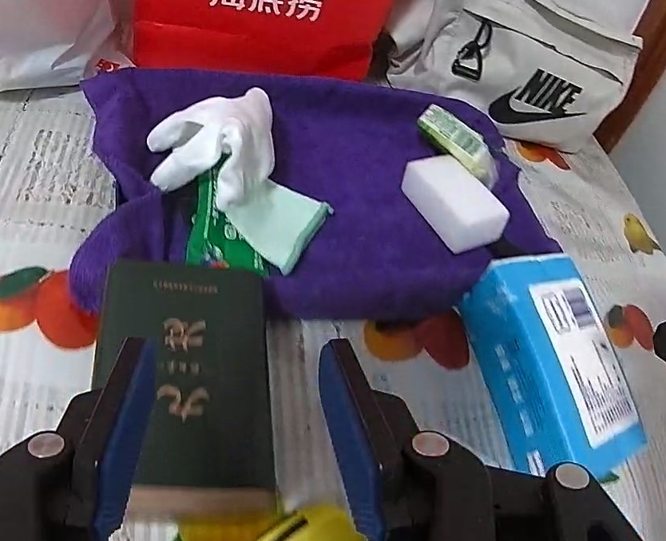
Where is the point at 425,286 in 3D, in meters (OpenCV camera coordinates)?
(0.060, 0.011, 0.317)

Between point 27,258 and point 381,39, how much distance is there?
0.40m

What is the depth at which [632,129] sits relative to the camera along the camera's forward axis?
0.69 meters

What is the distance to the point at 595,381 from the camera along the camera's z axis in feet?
0.93

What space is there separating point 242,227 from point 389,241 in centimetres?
11.7

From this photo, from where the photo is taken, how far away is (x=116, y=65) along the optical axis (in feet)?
1.25

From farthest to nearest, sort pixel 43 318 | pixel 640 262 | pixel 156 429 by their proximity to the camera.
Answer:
pixel 640 262 → pixel 43 318 → pixel 156 429

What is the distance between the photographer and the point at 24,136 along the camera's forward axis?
31.5cm

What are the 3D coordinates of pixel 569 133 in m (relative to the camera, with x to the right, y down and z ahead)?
(0.298, -0.157, 0.539)

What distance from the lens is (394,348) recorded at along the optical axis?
0.32 meters

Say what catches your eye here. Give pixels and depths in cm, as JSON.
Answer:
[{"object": "green tissue pack", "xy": [457, 136], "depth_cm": 39.2}, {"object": "blue box", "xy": [557, 360], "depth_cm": 28.4}, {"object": "dark green booklet", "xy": [190, 384], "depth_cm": 19.9}, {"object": "pale green cloth", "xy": [282, 220], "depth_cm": 33.3}, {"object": "white glove", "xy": [222, 144], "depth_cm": 29.4}, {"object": "white sponge", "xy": [457, 204], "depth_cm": 36.1}]

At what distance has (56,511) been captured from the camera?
62 mm

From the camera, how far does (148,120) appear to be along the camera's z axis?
0.35m

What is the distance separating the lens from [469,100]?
47.8cm

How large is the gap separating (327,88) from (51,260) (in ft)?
0.90

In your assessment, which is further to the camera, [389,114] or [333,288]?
[389,114]

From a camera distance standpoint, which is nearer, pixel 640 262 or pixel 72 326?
pixel 72 326
